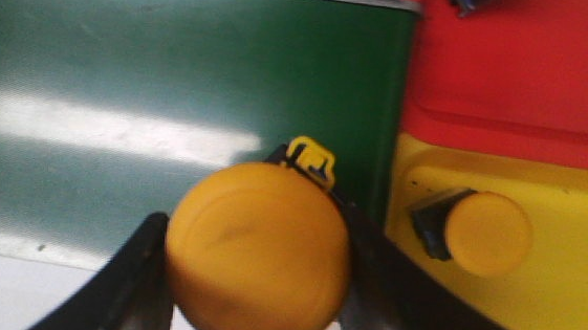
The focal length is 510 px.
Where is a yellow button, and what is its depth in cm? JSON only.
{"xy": [488, 228], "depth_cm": 23.6}
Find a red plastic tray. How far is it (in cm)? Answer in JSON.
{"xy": [498, 77], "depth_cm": 31.7}
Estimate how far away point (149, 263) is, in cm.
9.0
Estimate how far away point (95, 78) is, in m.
0.259
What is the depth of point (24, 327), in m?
0.317
